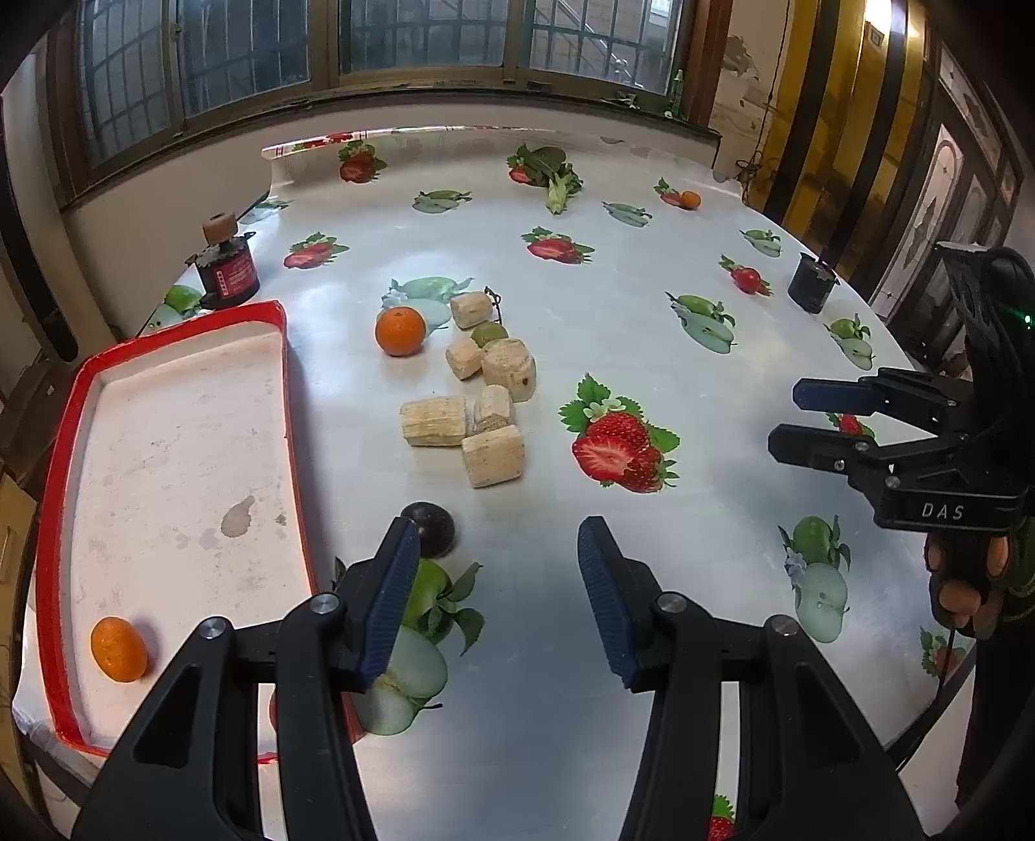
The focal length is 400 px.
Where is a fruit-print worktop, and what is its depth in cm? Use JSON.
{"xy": [647, 363], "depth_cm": 29.5}
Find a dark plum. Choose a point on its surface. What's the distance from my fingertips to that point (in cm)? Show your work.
Where the fingertips would meet: pixel (497, 528), depth ≈ 13.1 cm
Dark plum: pixel (429, 529), depth ≈ 18.2 cm
Forward = object depth − fingertip depth = 18.2 − 13.1 = 5.1 cm
Right of the fingertips ≈ -3.2 cm
Down from the fingertips ≈ 1.5 cm
Total distance = √(forward² + right² + down²) = √(5.1² + (-3.2)² + 1.5²) = 6.2 cm
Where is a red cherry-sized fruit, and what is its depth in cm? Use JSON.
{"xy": [746, 279], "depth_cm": 38.9}
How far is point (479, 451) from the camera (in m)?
0.20
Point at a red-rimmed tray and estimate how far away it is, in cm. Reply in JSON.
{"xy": [184, 464], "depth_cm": 20.0}
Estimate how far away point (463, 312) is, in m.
0.29
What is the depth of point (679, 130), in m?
1.02
